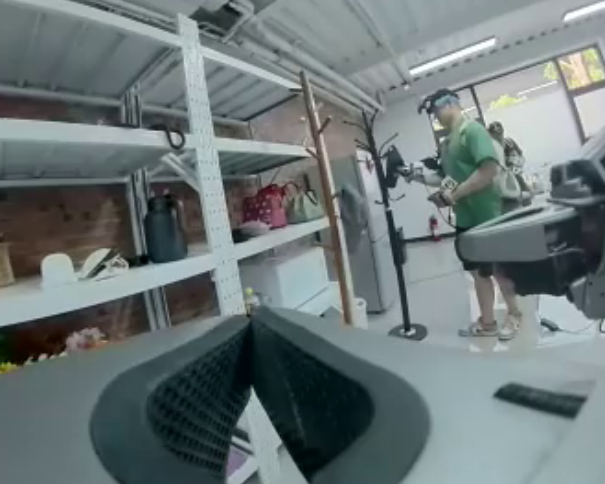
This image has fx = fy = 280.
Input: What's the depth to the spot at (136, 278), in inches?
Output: approximately 26.5 inches
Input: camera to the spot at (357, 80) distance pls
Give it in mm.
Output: approximately 3986 millimetres
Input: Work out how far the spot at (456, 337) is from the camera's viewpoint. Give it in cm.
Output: approximately 196.7 centimetres
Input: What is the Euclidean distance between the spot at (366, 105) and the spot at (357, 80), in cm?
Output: approximately 46.9 centimetres
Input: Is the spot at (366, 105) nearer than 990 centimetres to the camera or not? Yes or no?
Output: yes
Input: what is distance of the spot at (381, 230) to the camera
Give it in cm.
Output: approximately 277.6 centimetres
